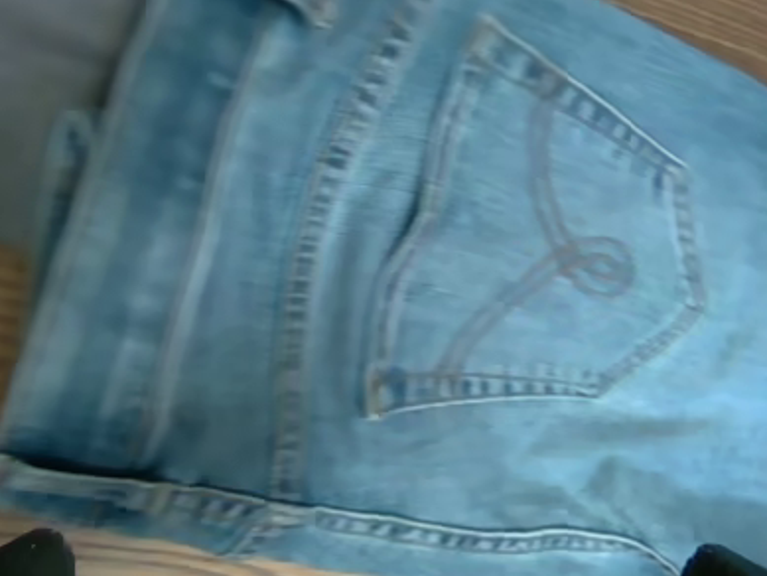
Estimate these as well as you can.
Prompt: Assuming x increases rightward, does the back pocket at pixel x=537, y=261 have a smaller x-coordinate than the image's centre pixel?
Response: no

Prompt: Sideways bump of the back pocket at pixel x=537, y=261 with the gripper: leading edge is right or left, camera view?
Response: right

